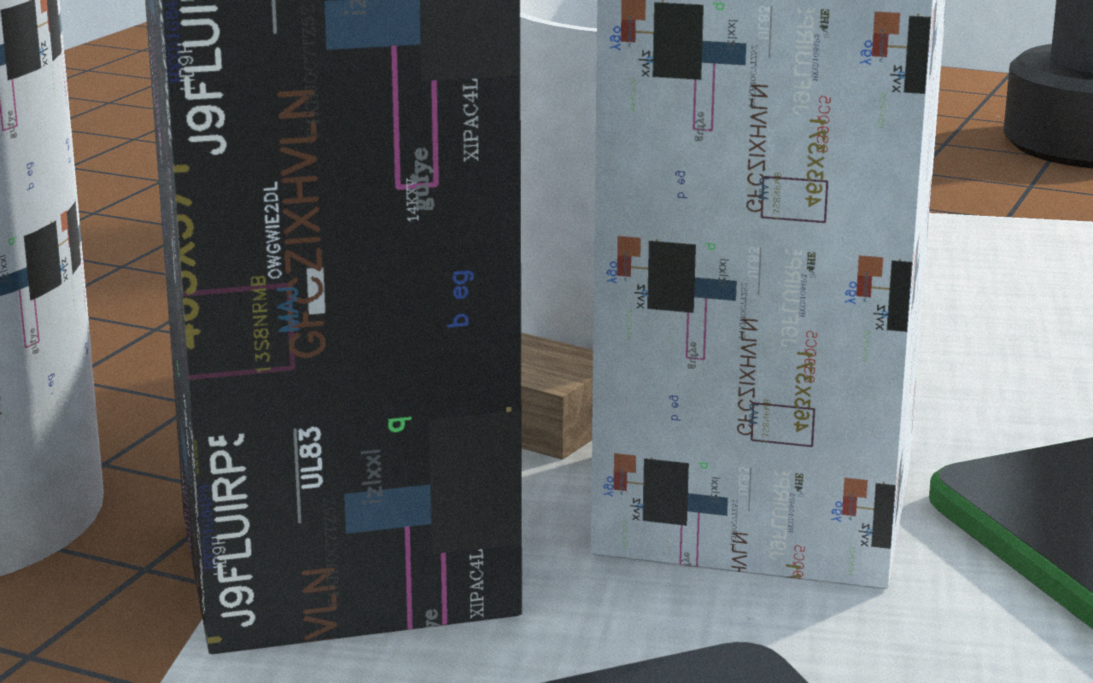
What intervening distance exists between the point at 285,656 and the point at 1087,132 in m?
0.454

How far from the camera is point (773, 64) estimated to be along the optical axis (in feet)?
1.360

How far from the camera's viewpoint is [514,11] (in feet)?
1.279

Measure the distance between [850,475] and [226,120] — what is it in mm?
162

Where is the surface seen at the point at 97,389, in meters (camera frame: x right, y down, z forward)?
(-0.129, 0.014, 0.564)

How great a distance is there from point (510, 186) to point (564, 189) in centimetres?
13.1

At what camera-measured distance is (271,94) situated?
38.4cm

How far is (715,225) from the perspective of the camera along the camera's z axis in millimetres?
431

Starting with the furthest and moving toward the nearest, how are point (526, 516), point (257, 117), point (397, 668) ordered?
point (526, 516) → point (397, 668) → point (257, 117)

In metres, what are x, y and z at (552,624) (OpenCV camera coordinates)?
(0.001, 0.063, 0.439)

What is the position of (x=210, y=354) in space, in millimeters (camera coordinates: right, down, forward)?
(-68, 3, 400)

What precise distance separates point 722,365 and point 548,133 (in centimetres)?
11.5

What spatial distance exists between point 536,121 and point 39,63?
14.6 centimetres

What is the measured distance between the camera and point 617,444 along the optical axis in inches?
17.95

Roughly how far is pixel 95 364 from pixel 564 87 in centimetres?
16.8

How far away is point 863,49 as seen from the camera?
40.9 cm

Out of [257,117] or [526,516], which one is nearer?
[257,117]

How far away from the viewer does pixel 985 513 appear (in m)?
0.472

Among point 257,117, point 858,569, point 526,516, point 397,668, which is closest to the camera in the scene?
point 257,117

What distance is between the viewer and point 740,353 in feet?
1.444

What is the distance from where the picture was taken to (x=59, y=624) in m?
0.441

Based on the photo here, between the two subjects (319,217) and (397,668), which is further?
(397,668)
